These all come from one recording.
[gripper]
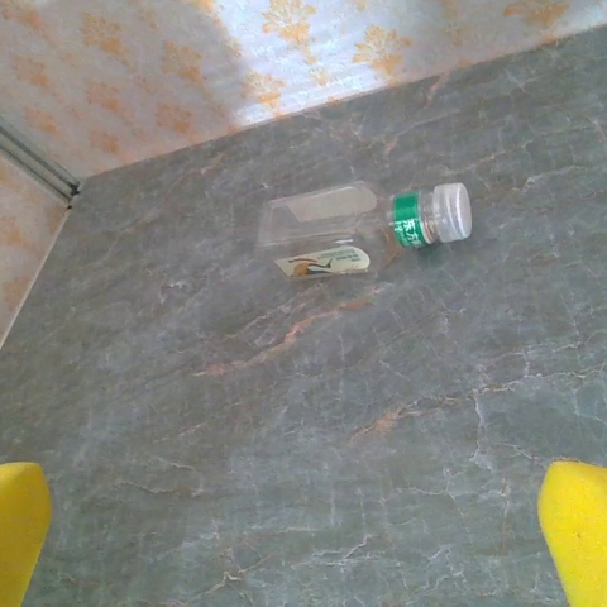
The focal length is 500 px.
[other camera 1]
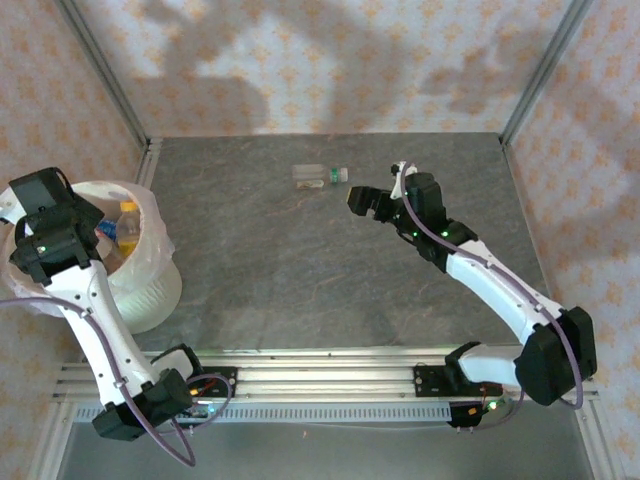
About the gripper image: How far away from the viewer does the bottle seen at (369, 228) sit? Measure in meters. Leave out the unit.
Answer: 0.372
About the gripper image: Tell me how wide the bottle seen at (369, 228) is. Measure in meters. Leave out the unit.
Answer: 0.066
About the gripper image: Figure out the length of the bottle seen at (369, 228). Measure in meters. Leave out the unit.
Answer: 0.162
